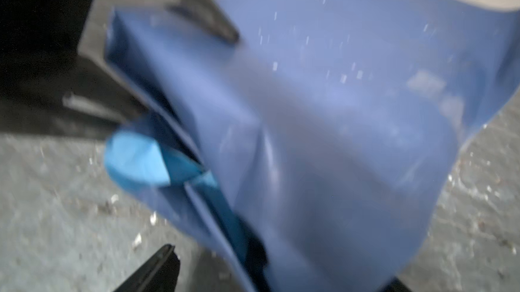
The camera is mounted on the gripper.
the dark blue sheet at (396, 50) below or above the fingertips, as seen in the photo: above
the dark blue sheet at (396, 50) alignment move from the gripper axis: 2.8 in to the right, then 3.2 in up
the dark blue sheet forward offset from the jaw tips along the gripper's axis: 2.4 in
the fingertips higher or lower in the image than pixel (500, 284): higher
